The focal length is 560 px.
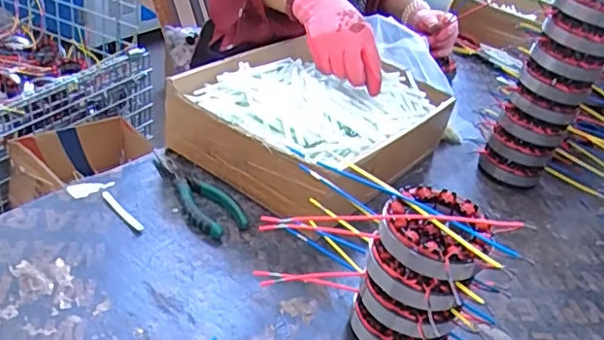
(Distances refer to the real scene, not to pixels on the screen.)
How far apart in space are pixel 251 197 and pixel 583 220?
0.436 m

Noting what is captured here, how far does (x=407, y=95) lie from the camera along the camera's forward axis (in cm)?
76.5

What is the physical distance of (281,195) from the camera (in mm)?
596

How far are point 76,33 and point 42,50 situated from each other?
0.332ft

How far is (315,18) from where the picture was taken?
0.706 m

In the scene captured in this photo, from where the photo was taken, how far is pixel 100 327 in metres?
0.456

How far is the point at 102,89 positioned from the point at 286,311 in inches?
38.38

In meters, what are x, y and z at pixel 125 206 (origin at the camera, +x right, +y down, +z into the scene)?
(-0.181, 0.037, 0.579)

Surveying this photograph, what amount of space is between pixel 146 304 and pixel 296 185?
0.610ft

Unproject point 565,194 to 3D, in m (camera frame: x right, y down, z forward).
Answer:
(0.364, 0.034, 0.777)

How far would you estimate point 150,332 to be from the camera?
461 mm

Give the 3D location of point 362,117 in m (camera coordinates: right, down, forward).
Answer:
(0.073, -0.063, 0.673)

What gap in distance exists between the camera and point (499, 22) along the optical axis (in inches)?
52.19

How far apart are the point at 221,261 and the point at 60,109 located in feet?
2.836

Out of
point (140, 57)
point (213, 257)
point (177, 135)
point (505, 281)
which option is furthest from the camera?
point (140, 57)

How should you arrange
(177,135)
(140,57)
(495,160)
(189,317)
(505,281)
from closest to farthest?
(189,317) < (505,281) < (177,135) < (495,160) < (140,57)

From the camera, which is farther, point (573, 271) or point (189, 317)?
point (573, 271)

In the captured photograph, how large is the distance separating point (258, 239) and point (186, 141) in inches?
6.29

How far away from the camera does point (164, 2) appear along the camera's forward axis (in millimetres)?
1223

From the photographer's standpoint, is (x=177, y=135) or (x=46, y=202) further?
(x=177, y=135)

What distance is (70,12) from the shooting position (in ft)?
4.833

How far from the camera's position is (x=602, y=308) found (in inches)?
23.29
